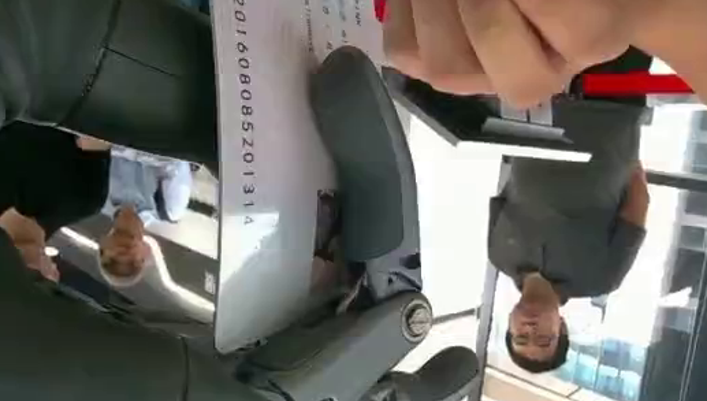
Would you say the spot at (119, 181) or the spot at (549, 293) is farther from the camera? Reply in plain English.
My answer is the spot at (119, 181).
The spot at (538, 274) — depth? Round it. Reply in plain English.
Its depth is about 1.9 metres.
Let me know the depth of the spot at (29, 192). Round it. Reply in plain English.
Somewhere near 1.8 metres.
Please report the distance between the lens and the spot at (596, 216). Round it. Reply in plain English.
Around 1.8 metres.
